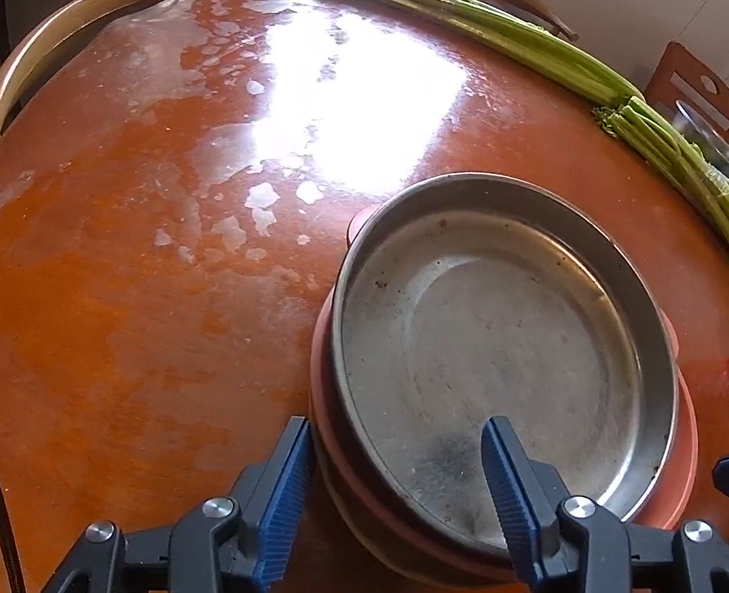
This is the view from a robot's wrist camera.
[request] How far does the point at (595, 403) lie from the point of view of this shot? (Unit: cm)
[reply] 14.1 cm
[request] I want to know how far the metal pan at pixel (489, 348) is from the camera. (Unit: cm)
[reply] 14.4 cm
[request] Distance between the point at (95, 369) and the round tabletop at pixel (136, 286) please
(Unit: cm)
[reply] 3.7 cm
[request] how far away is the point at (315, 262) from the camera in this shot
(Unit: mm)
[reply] 180 mm
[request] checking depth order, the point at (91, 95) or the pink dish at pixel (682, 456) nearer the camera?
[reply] The pink dish at pixel (682, 456)
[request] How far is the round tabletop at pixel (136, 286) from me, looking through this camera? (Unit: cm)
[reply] 15.0 cm
